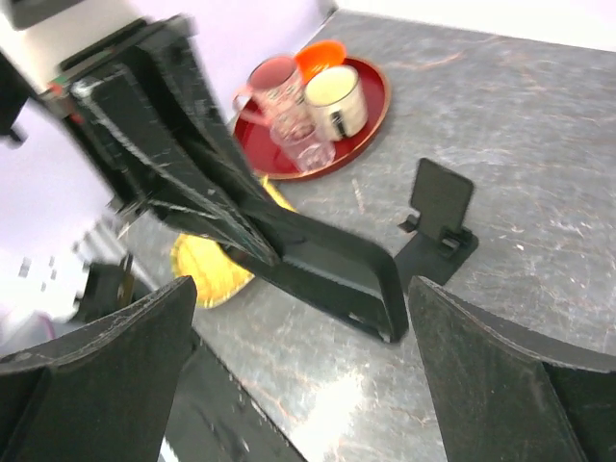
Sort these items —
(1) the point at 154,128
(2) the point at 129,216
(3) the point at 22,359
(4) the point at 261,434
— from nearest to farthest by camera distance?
(3) the point at 22,359
(1) the point at 154,128
(2) the point at 129,216
(4) the point at 261,434

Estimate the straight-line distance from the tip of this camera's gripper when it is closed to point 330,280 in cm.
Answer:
6.0

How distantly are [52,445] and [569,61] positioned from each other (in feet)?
2.40

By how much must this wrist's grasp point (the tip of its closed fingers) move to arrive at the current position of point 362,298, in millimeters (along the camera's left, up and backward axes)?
(-31, -14, -48)

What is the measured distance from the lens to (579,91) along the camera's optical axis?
53.1 cm

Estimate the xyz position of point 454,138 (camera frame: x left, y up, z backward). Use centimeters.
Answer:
(-22.5, 14.2, -56.9)

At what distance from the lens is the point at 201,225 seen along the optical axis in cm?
22.6

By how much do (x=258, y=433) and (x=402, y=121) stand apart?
50.8 centimetres

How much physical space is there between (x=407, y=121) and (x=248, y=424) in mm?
507

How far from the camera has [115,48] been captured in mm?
168

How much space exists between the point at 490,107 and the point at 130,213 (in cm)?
55.3

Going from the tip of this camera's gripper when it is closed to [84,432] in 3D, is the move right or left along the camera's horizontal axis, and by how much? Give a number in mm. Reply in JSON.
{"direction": "left", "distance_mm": 43}

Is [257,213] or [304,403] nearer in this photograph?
[257,213]

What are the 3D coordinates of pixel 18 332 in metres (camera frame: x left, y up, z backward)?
(0.535, -0.187, -0.692)

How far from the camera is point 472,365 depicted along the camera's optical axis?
0.09 m

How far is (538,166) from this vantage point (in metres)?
0.50

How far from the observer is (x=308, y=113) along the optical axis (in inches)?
24.93

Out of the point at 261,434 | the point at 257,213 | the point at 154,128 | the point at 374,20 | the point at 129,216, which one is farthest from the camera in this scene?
the point at 374,20

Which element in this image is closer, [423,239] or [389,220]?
[423,239]

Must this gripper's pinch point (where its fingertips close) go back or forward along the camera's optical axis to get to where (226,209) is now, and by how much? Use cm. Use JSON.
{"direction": "forward", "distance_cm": 4.7}

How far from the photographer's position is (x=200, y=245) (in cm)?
61.8

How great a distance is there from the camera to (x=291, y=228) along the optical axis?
0.598 ft

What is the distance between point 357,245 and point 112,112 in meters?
0.12

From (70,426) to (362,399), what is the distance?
406 millimetres

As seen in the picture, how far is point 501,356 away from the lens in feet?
0.26

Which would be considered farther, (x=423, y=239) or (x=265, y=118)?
(x=265, y=118)

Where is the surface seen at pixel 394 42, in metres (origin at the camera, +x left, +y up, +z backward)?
(-0.173, 0.372, -0.735)
